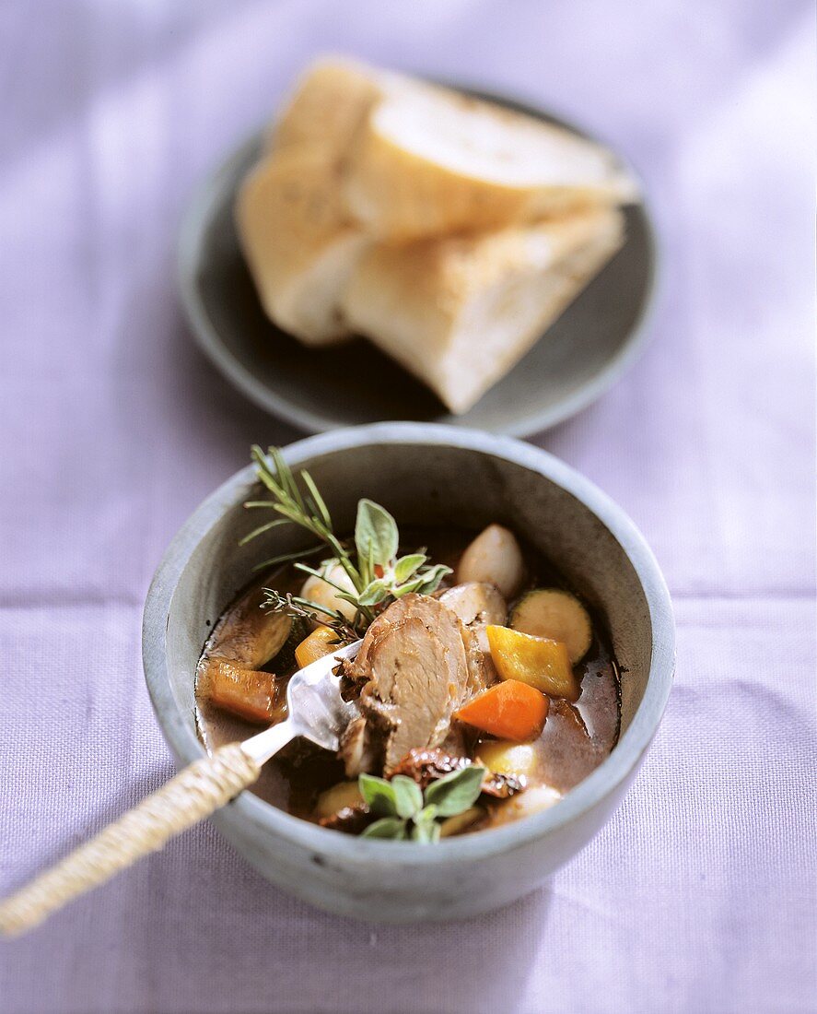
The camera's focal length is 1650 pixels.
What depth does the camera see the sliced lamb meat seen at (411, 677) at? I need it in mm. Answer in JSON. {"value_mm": 432}
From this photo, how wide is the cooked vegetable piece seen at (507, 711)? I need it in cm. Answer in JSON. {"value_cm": 2.4}
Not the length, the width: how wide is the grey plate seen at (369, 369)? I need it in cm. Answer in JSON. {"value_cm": 16.3}
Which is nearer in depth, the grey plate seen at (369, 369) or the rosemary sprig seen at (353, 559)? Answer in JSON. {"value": "rosemary sprig"}
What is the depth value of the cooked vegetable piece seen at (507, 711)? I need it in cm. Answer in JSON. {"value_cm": 44.1}
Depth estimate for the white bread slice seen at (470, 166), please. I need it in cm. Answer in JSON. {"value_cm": 58.9}
